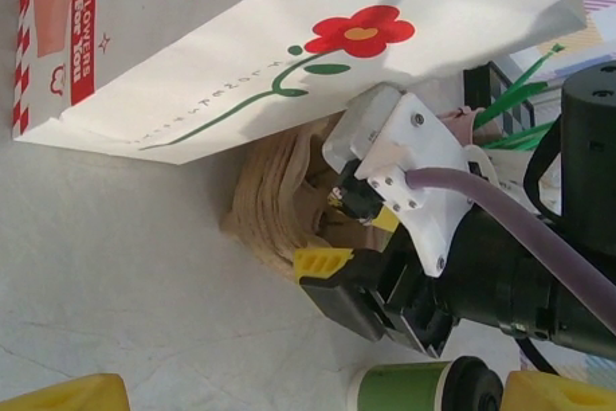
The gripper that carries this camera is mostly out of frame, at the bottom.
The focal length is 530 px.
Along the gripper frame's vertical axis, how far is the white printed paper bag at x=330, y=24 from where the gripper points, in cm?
up by 4.6
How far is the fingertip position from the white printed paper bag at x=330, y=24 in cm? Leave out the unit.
13.5
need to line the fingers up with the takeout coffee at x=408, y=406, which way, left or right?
right
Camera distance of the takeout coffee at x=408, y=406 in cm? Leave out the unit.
42.5
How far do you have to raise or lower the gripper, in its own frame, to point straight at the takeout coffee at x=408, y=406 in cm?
down by 26.4
